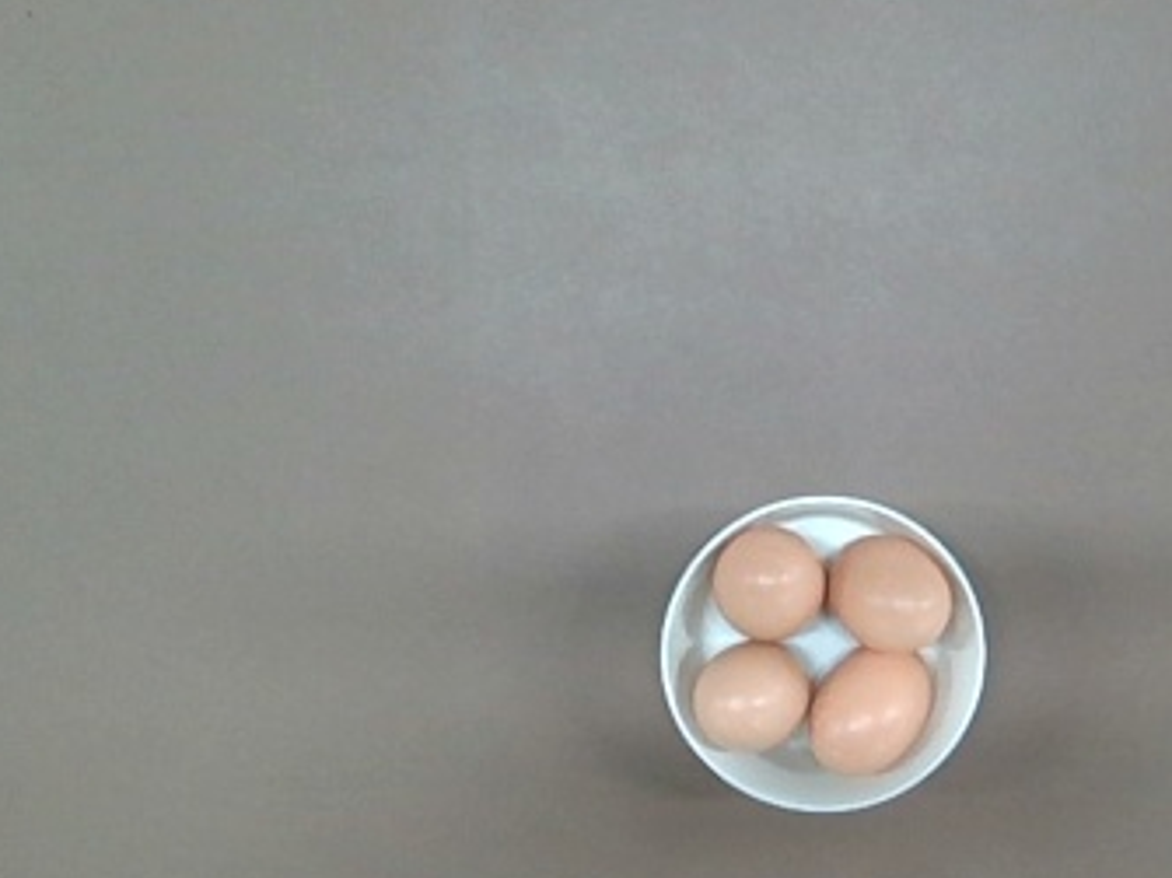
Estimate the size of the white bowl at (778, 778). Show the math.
Actual span ≈ 12.1 cm
Opposite edges: (662, 655), (984, 655)
Apparent span = 984 - 662 = 322 px
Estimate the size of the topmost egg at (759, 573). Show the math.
Actual span ≈ 4.0 cm
Opposite edges: (729, 543), (806, 620)
Apparent span = sqrt((806 - 729)^2 + (620 - 543)^2) = 109 px
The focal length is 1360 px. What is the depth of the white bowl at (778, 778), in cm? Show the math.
Distance from the camera = focal length * actual span / apparent span = 1360 * 12.1 / 322 = 51.1 cm
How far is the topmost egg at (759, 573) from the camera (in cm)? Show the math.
Distance from the camera = focal length * actual span / apparent span = 1360 * 4.0 / 109 = 49.9 cm
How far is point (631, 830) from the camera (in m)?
0.559
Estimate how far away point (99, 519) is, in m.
0.542
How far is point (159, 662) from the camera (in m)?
0.551
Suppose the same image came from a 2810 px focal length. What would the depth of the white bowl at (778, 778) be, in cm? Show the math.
Distance from the camera = focal length * actual span / apparent span = 2810 * 12.1 / 322 = 105.6 cm
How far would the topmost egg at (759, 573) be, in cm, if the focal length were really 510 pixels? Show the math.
Distance from the camera = focal length * actual span / apparent span = 510 * 4.0 / 109 = 18.7 cm
